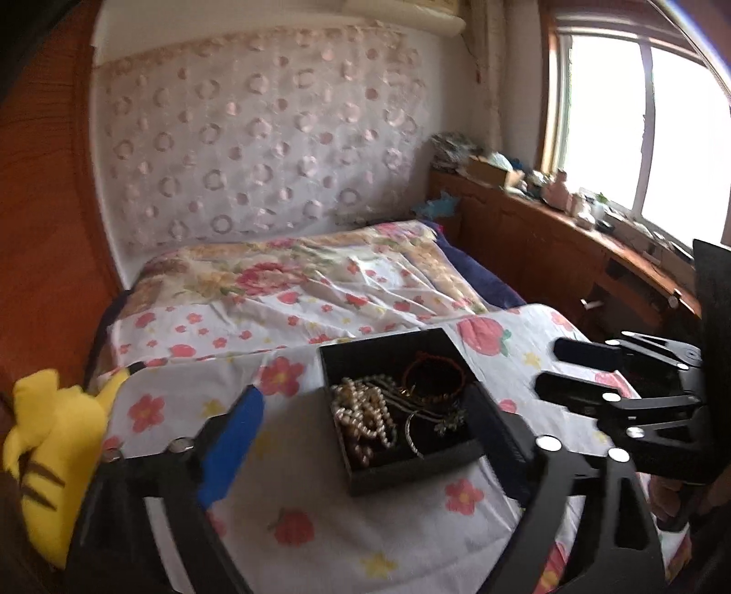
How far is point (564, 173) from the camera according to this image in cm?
115.6

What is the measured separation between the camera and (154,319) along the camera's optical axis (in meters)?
0.704

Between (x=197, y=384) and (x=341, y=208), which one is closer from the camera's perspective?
(x=197, y=384)

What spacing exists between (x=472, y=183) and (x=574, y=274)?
3.019 feet

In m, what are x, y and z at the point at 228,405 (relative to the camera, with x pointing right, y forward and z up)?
(-0.144, 0.259, -0.099)

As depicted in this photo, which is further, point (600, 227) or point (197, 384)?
point (600, 227)

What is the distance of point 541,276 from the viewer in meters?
1.309

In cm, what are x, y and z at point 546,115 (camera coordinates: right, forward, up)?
(121.8, 124.5, 131.2)

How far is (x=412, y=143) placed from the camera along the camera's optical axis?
1.835 metres

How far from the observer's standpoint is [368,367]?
0.914 ft

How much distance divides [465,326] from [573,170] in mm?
1893

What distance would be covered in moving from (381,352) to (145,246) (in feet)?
6.887

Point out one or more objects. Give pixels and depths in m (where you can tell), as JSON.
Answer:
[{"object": "white pearl necklace", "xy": [363, 414]}, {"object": "yellow plush toy", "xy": [50, 439]}, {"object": "red cord bracelet", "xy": [434, 373]}, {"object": "black open box", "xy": [414, 473], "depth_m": 0.188}, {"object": "bed", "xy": [320, 283], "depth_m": 0.936}, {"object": "wooden counter", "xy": [571, 247], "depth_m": 1.086}]

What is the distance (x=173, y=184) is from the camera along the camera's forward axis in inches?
55.56

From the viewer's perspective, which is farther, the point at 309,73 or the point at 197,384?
the point at 309,73

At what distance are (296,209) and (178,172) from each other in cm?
90.5

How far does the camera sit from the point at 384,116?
5.407 feet

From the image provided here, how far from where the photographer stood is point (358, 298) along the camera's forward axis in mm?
866
